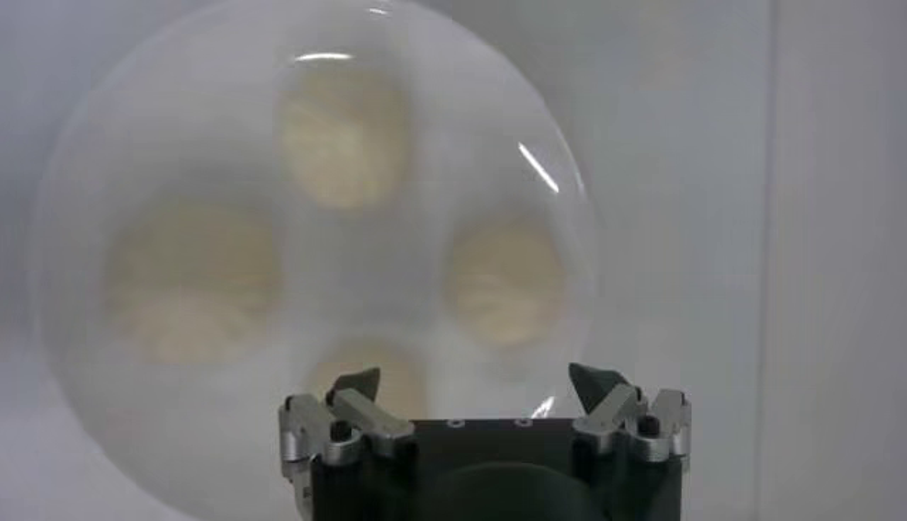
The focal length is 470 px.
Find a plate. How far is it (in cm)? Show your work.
Location: (372, 234)
Edges: (49, 347), (558, 129)
Apparent size = sqrt((558 - 49)**2 + (347 - 129)**2) = 554 px
Actual size ~ 30.6 cm
Distance from the camera = focal length * actual size / apparent size = 470 * 30.6 / 554 = 26.0 cm
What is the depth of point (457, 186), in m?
0.302
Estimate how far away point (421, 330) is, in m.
0.300
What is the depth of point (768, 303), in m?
0.418
